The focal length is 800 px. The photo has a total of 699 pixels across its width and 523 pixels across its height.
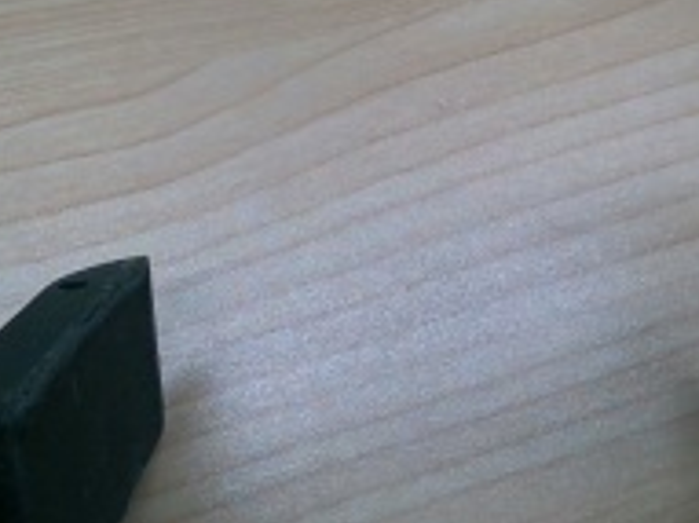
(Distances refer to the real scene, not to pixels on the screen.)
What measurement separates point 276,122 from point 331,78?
0.044 feet

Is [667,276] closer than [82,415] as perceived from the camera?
No

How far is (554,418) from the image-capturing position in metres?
0.119

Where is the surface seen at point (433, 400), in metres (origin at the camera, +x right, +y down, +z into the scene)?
(0.013, 0.021, 0.120)

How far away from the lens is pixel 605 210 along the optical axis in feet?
0.438

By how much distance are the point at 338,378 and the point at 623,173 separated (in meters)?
0.061

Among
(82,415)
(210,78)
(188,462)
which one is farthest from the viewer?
(210,78)

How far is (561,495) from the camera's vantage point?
114 mm

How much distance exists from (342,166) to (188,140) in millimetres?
27

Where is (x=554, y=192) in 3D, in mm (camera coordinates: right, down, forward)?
(35, -12, 135)

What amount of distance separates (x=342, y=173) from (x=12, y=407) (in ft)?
0.262

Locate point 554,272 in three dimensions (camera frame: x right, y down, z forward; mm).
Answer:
(33, 2, 128)

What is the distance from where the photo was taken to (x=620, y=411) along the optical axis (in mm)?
119

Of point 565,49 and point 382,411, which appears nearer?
point 382,411

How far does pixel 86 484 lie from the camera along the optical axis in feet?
0.247

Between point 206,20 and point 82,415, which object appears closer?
point 82,415

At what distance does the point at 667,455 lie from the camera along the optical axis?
11.7 centimetres

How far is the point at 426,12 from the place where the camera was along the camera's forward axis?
0.150 metres

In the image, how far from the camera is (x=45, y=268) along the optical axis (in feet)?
0.419

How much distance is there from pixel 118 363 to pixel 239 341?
1.59 inches

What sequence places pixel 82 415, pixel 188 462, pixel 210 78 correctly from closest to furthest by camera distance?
pixel 82 415 → pixel 188 462 → pixel 210 78

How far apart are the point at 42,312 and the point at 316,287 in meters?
0.053

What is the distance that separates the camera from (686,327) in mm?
125
